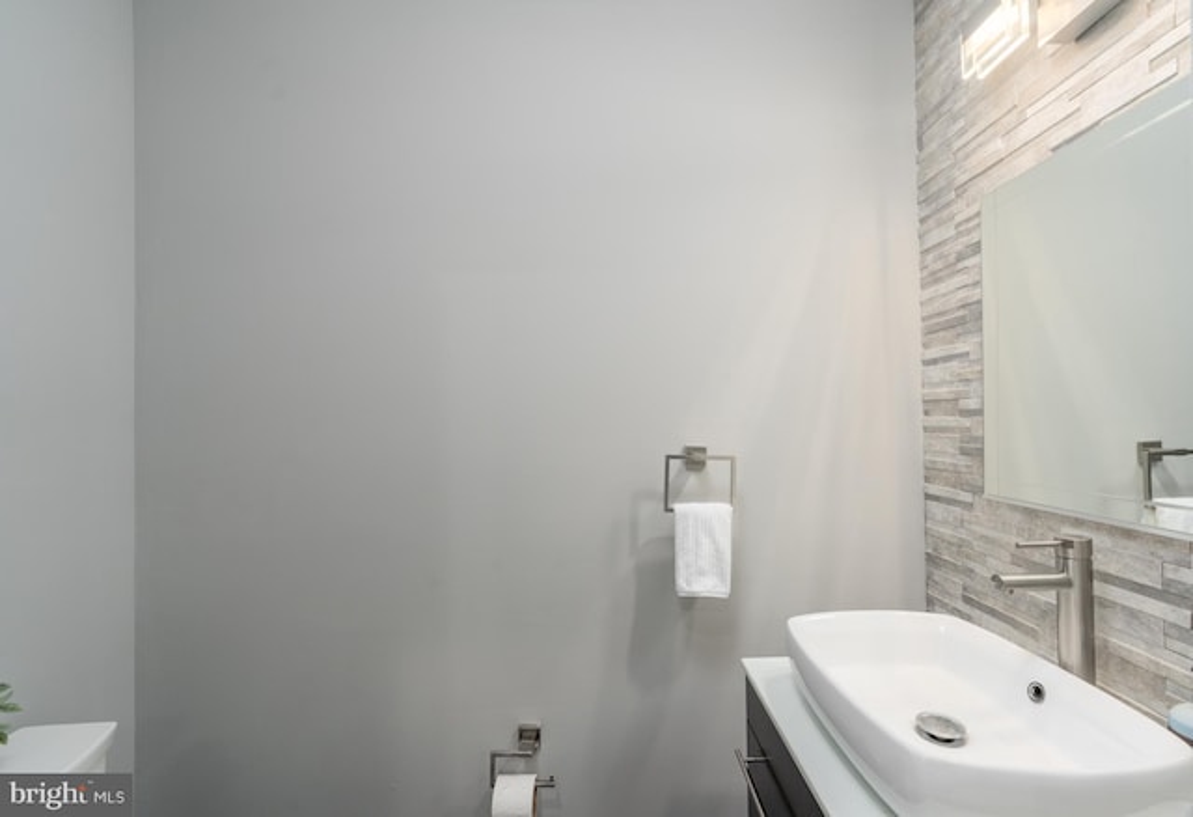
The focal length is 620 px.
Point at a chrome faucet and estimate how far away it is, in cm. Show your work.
Pixel: (1067, 599)
Opposite edges: (1050, 540), (1089, 681)
Size in the image = √((1089 − 1050)² + (681 − 540)²) = 146 px
Actual size ≈ 27.8 cm
Depth = focal length × actual size / size in the image = 620 × 27.8 / 146 = 118.1 cm
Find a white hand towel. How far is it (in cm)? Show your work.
Pixel: (703, 549)
Opposite edges: (703, 502), (703, 597)
Size in the image = 597 − 502 = 95 px
Actual size ≈ 24.3 cm
Depth = focal length × actual size / size in the image = 620 × 24.3 / 95 = 158.6 cm
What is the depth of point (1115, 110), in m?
1.139
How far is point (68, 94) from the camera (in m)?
1.534
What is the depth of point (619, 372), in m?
1.699
